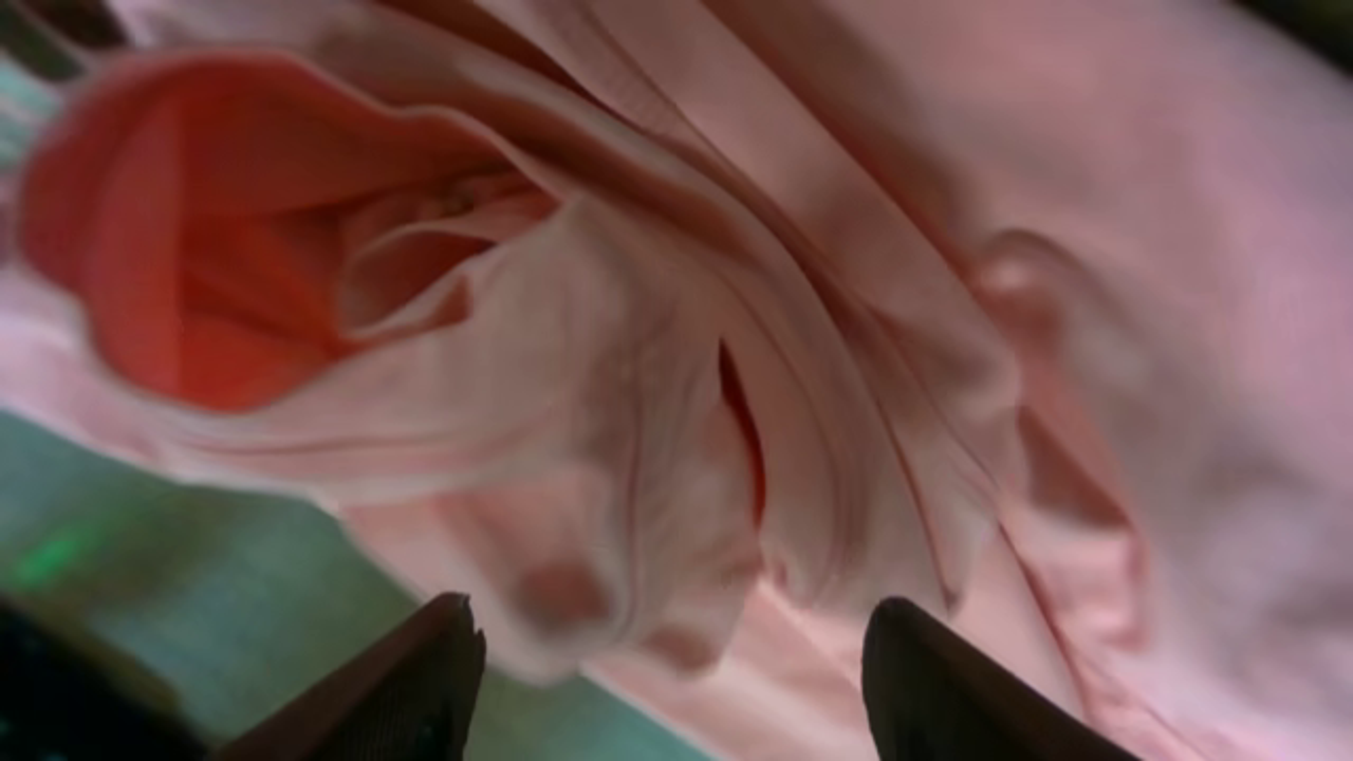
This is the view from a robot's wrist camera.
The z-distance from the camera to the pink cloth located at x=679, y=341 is 11 centimeters.
